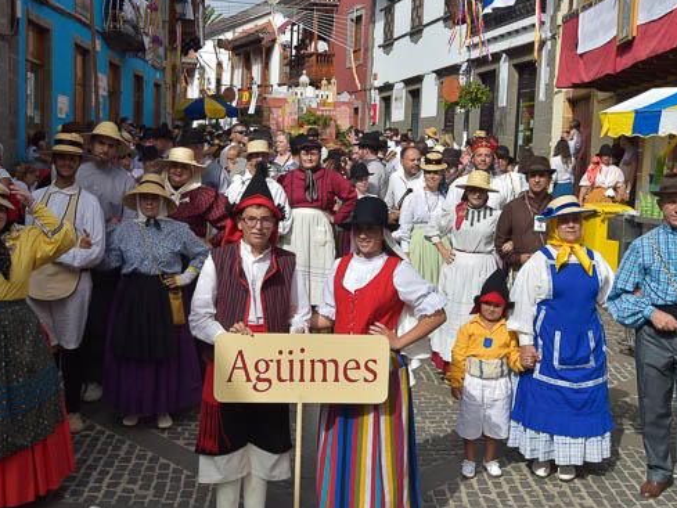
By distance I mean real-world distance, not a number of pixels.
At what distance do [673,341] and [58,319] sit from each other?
3926 mm

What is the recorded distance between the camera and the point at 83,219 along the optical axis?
5407 millimetres

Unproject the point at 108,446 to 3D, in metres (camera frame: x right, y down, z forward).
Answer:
(-1.56, 1.30, 5.39)

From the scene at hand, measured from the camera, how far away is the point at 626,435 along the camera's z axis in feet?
19.4

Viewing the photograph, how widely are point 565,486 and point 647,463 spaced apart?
0.54 meters

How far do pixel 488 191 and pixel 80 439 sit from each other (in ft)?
12.6

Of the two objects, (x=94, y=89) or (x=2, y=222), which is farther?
(x=94, y=89)

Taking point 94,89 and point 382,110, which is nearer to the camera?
point 94,89

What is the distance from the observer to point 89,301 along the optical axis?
5.61 metres

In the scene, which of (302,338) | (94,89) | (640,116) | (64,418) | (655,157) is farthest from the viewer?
(94,89)

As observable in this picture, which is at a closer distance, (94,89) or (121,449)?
(121,449)

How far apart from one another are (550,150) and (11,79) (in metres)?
11.7

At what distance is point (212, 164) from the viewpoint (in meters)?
8.40

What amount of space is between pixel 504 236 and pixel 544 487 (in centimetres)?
239

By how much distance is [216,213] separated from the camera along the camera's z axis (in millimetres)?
6420

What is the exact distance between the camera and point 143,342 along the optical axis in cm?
555

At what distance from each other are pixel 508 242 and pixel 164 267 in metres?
2.90

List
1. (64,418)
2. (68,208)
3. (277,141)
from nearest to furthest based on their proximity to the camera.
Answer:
(64,418), (68,208), (277,141)

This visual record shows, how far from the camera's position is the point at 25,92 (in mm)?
13943

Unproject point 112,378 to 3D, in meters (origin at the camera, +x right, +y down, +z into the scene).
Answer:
(-1.63, 0.90, 5.74)

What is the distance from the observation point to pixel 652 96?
8616mm

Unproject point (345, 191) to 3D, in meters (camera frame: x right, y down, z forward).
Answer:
(0.06, -0.57, 7.31)

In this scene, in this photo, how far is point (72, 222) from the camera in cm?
537
